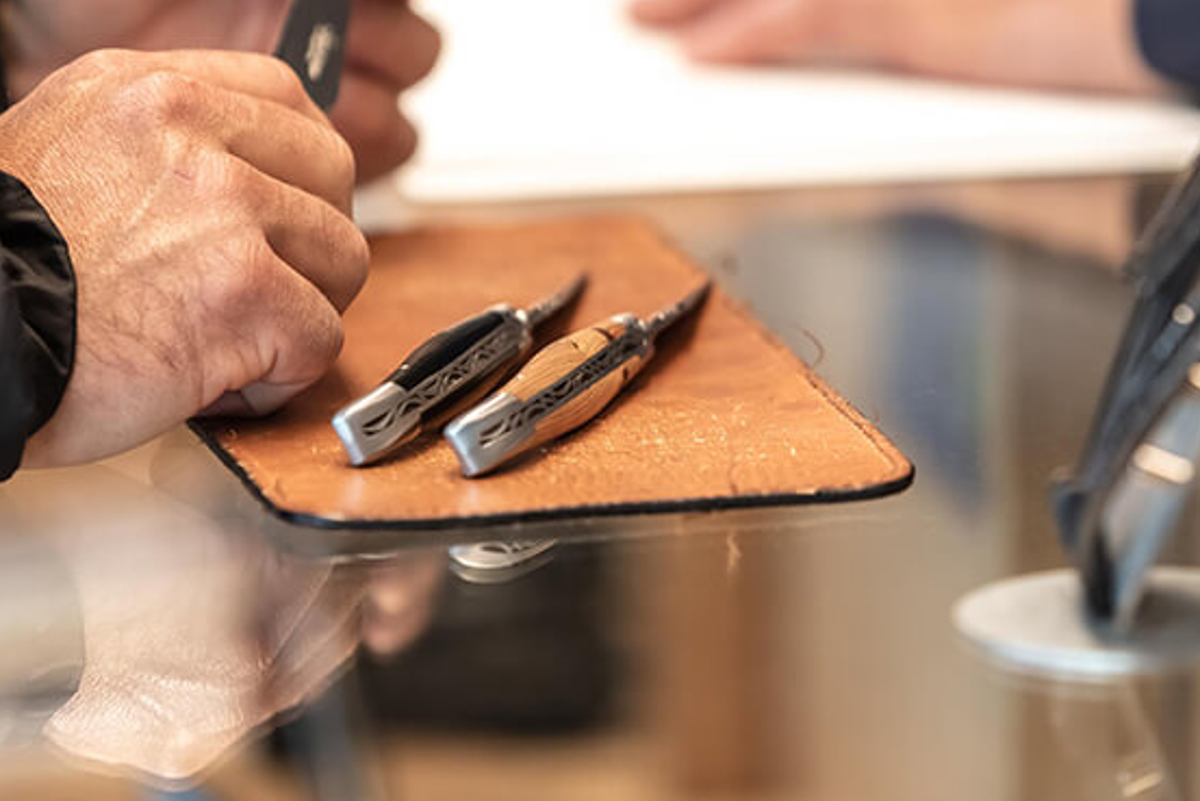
Q: Depth of the brown leather pouch located at (x=604, y=465) from the viewer in m?
A: 0.918 metres
Q: How long is it, the brown leather pouch located at (x=604, y=465) in m?
A: 0.197 metres
Q: I need the width of the knife with wooden handle located at (x=563, y=387). Measure in m.
A: 0.022 metres
